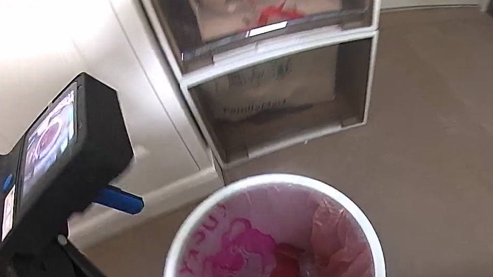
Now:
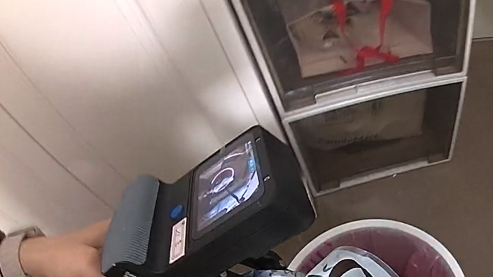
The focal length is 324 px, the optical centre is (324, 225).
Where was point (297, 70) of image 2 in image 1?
[197, 34]
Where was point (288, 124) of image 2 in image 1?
[187, 90]
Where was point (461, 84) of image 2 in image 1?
[371, 39]
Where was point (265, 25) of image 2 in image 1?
out of view
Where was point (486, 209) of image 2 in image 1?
[406, 171]
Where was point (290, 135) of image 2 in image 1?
[191, 103]
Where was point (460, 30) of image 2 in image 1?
out of view
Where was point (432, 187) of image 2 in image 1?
[347, 152]
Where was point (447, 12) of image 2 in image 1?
out of view
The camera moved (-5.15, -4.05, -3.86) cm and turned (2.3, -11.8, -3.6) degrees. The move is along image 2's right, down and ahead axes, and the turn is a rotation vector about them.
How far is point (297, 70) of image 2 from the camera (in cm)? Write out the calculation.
Match in image 1: (197, 34)
Lens distortion: too large to triangulate
Depth by eye ≈ 55.1 cm
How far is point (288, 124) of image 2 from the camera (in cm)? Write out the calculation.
Match in image 1: (187, 90)
Lens distortion: too large to triangulate
Depth by eye ≈ 58.7 cm
